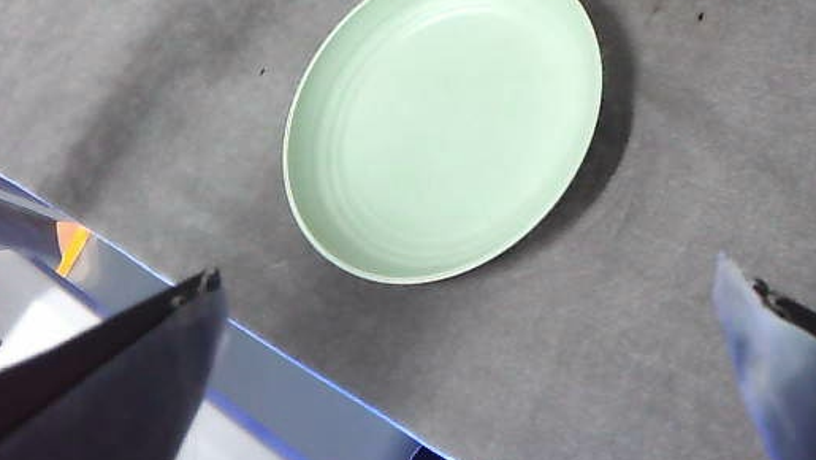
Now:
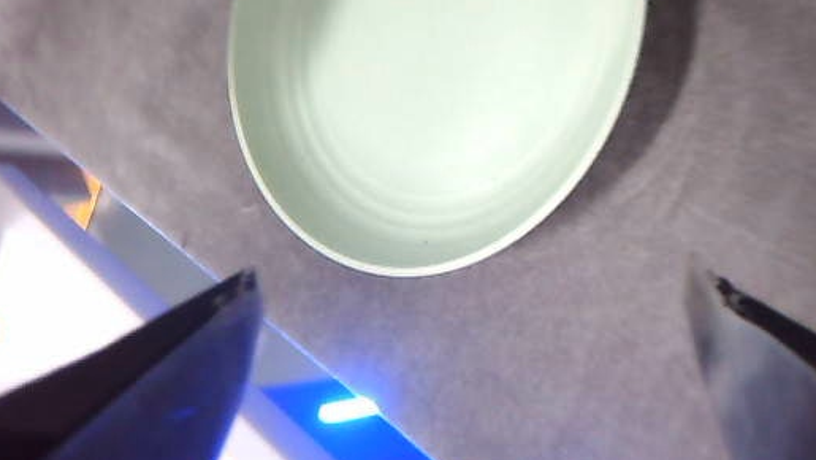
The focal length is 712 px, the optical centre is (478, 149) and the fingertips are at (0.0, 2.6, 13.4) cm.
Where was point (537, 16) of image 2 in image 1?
[524, 108]
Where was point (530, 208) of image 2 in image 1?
[513, 229]
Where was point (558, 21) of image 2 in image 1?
[539, 111]
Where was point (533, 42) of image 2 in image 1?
[520, 124]
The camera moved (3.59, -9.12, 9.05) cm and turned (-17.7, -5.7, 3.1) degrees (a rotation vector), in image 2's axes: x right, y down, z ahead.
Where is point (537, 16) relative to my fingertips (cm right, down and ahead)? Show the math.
Match in image 1: (524, 108)
Lens distortion: small
Without the rotation = (524, 108) rotated by (17.7, 5.7, -3.1) degrees = (593, -131)
Parallax in y = -131 − 16 = -147 px
Pixels from centre = -131 − 149 = -280 px
Depth = (focal length × move down − pixels from centre × move ahead) ÷ parallax = (712 × (-9.12) − (-280) × 9.05) ÷ (-147) = (-6493.44 − (-2534)) ÷ (-147) = -3959.44 ÷ (-147) = 26.9 cm
Right of the camera = (x − centre x) × depth ÷ focal length = (537 − 478) × 26.9 ÷ 712 = 2.2 cm
Down from the camera = (y − centre y) × depth ÷ focal length = (16 − 149) × 26.9 ÷ 712 = -5.0 cm
From the fingertips = (right, down, depth) − fingertips = (2.2, -5.0, 26.9) − (0.0, 2.6, 13.4) = (2.2, -7.6, 13.5) cm
Would the fingertips close on that exact spot? no
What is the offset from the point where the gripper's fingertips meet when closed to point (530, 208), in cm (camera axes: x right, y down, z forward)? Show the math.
Match in image 1: (513, 229)
Lens distortion: small
Without the rotation = (513, 229) rotated by (17.7, 5.7, -3.1) degrees = (584, 2)
Parallax in y = 2 − 208 = -206 px
Pixels from centre = 2 − 149 = -147 px
Depth = (focal length × move down − pixels from centre × move ahead) ÷ parallax = (712 × (-9.12) − (-147) × 9.05) ÷ (-206) = (-6493.44 − (-1330.35)) ÷ (-206) = -5163.09 ÷ (-206) = 25.1 cm
Right of the camera = (x − centre x) × depth ÷ focal length = (530 − 478) × 25.1 ÷ 712 = 1.8 cm
Down from the camera = (y − centre y) × depth ÷ focal length = (208 − 149) × 25.1 ÷ 712 = 2.1 cm
From the fingertips = (right, down, depth) − fingertips = (1.8, 2.1, 25.1) − (0.0, 2.6, 13.4) = (1.8, -0.5, 11.7) cm
Would the fingertips close on that exact spot? no
